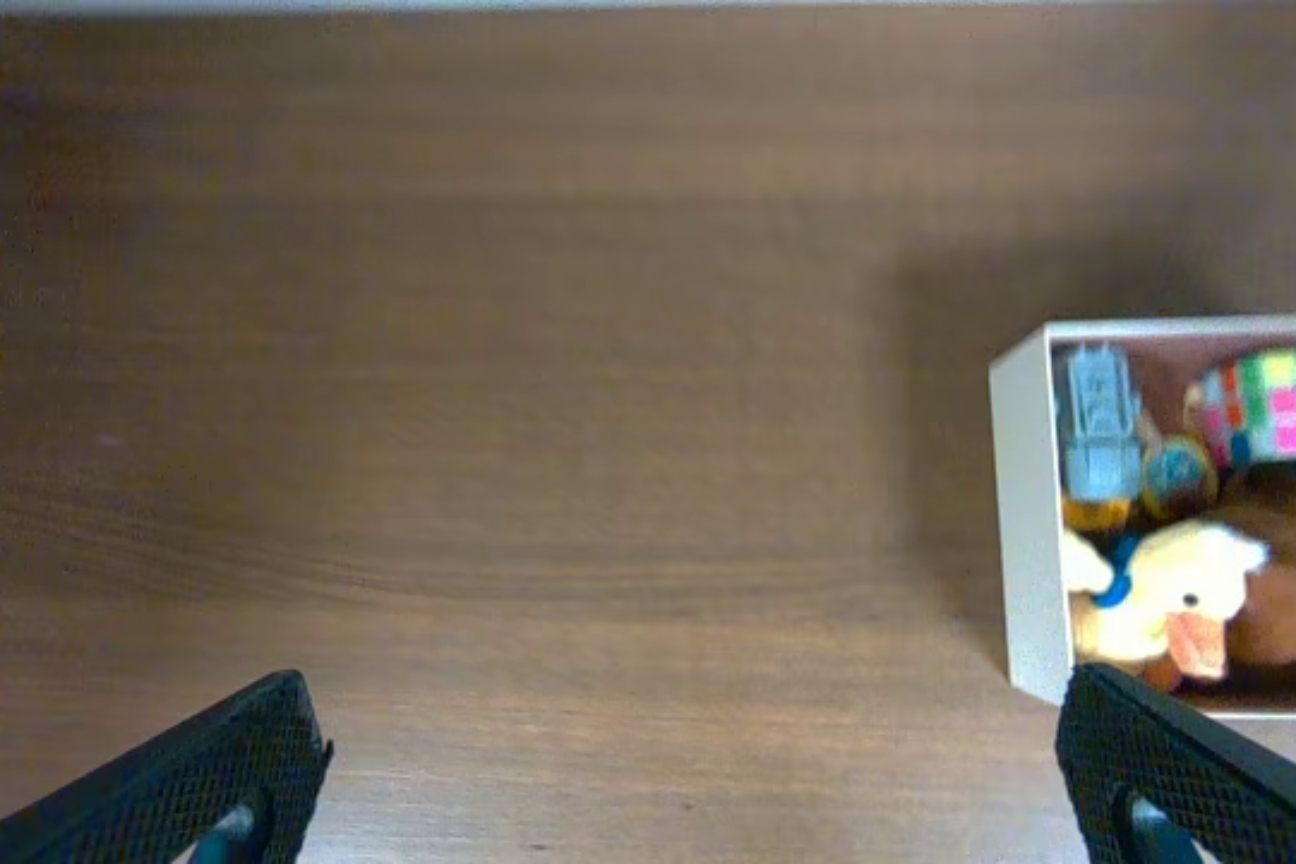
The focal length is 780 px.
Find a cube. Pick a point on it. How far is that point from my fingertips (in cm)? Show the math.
Where the fingertips would meet: pixel (691, 708), depth ≈ 9.5 cm
Cube: pixel (1290, 399), depth ≈ 41.6 cm
Ahead = object depth - fingertip depth = 41.6 - 9.5 = 32.1 cm
Right of the fingertips ≈ 31.9 cm
Down from the fingertips ≈ -5.2 cm
Distance = √(ahead² + right² + down²) = √(32.1² + 31.9² + (-5.2)²) = 45.6 cm
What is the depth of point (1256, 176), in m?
0.496
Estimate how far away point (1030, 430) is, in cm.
42.1
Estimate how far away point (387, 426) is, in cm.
50.1
